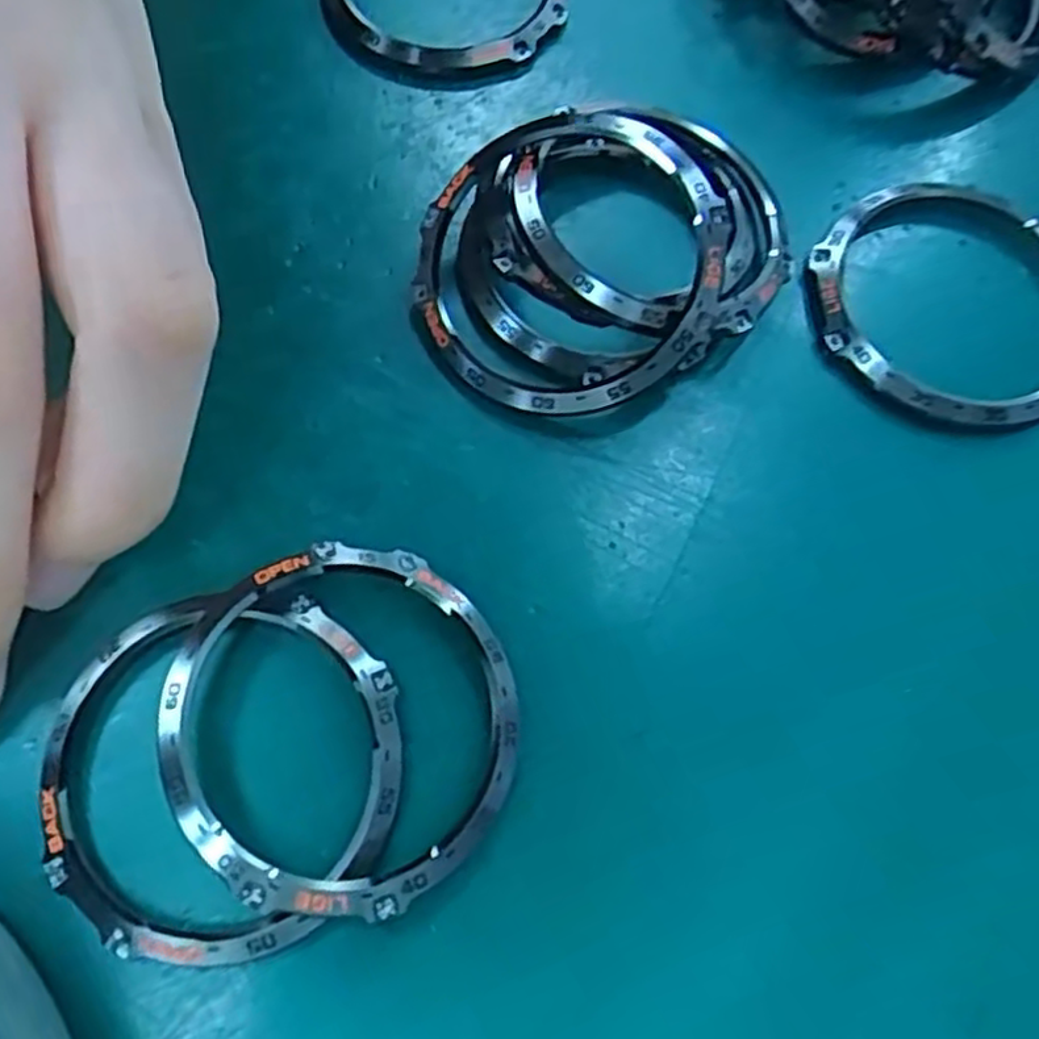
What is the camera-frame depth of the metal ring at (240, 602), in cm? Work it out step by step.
Opposite edges: (337, 543), (337, 918)
True size parallel to the image plane ≈ 5.0 cm
Size in the image = 918 - 543 = 375 px
Focal length ≈ 870 px
Depth = focal length · true size / size in the image = 870 · 5.0 / 375 = 11.6 cm
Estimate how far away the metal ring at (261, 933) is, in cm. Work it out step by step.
Opposite edges: (210, 594), (210, 967)
True size parallel to the image plane ≈ 4.9 cm
Size in the image = 967 - 594 = 373 px
Depth = focal length · true size / size in the image = 870 · 4.9 / 373 = 11.4 cm
